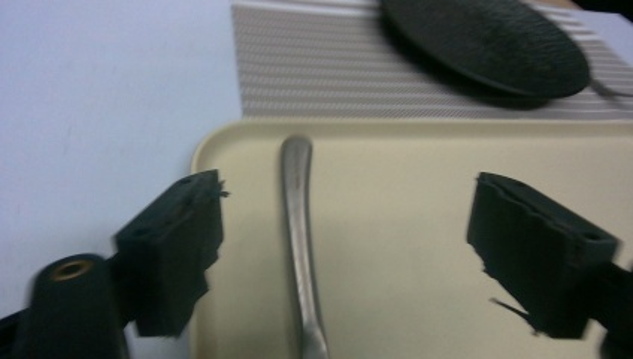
point-to-point distance the silver utensil near (299,216)–the point at (73,90) (centimeters) = 15.3
point-to-point distance the cream tray near (403,165)–the point at (108,284) (centimeters) = 17.2
point-to-point distance the point at (167,202)–the point at (117,226) (centimeters) = 9.0
point-to-point distance the point at (465,180)–the point at (303,169) (centimeters) = 10.4
the cream tray near (403,165)-the point at (376,259) closer to camera = point at (376,259)
sensor-to-point at (108,284) distance (centimeters) = 5.8
sensor-to-silver utensil near (299,216) distance (centimeters) = 16.3
